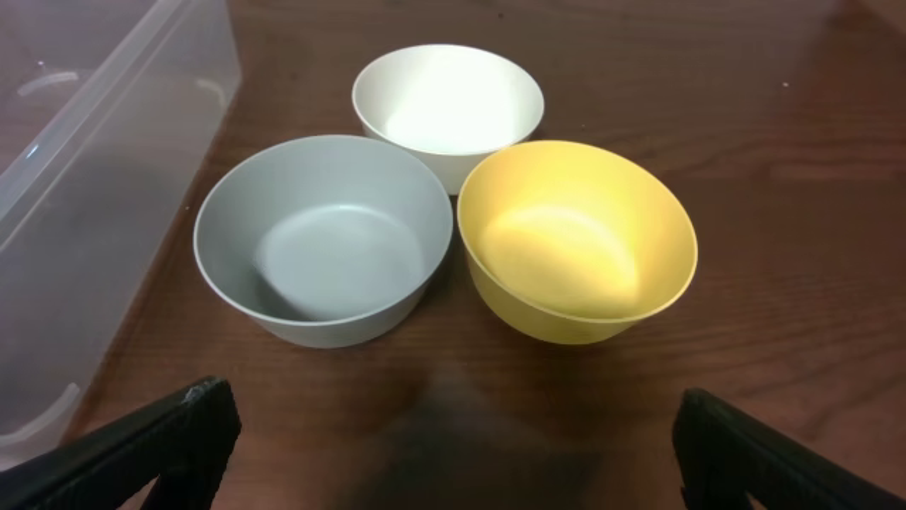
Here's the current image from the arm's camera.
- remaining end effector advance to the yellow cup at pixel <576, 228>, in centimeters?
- 19.6 centimeters more.
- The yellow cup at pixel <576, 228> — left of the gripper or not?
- No.
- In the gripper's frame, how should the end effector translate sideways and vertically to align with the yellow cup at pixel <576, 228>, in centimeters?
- It's 7.8 centimeters to the right and 3.4 centimeters down.
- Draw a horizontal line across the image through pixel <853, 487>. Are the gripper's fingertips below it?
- No.
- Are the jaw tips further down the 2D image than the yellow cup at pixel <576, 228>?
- Yes.
